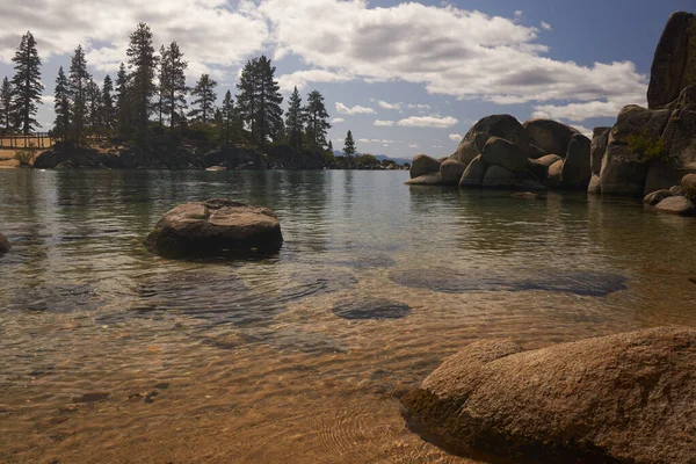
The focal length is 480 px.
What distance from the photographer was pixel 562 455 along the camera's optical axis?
3.24 meters

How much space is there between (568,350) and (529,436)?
775 mm

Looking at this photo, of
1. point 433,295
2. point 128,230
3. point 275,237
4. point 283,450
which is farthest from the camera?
point 128,230

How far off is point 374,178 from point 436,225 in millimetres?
53745

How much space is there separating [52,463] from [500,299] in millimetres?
6753

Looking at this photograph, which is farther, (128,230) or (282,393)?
(128,230)

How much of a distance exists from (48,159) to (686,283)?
80770 mm

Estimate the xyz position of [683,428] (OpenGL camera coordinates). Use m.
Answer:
(2.08, -1.22, -2.95)

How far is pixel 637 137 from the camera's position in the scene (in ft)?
102

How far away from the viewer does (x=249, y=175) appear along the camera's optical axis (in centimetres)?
6419

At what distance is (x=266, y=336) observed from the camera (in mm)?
6348

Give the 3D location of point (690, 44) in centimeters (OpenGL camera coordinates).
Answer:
(2907, 1589, -4053)

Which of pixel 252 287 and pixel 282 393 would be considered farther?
pixel 252 287

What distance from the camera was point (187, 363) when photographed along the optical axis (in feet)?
17.9

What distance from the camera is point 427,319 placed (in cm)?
715

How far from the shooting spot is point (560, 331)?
672 centimetres

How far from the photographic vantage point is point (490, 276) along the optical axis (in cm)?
999

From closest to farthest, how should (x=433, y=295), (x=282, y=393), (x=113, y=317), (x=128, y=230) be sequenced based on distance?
(x=282, y=393) < (x=113, y=317) < (x=433, y=295) < (x=128, y=230)

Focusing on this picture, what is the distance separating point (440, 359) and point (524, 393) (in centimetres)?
213

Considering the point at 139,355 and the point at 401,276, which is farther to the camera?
the point at 401,276

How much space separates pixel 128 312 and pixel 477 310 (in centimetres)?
543

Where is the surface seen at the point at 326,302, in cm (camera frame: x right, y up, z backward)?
(-36, -118, -805)

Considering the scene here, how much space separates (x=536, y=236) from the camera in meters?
15.9
